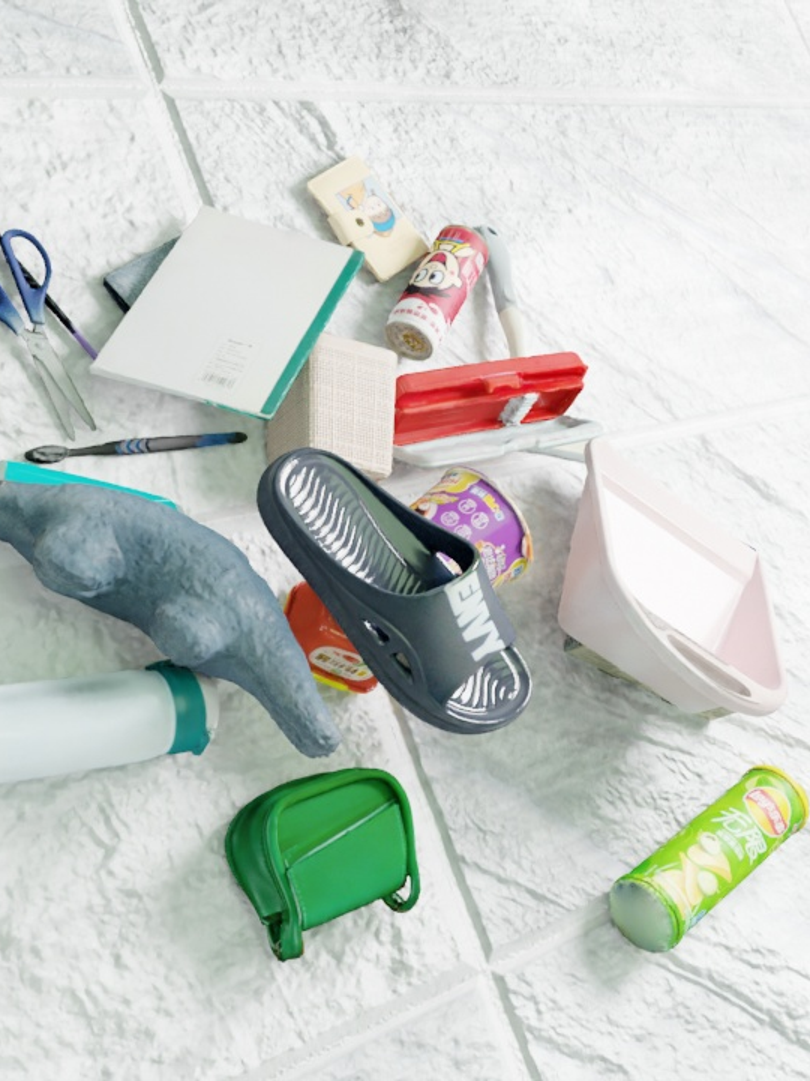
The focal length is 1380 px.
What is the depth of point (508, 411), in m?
1.167
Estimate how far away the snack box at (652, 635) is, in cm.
129.9
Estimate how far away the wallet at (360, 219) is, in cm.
127.8
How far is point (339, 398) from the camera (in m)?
1.087
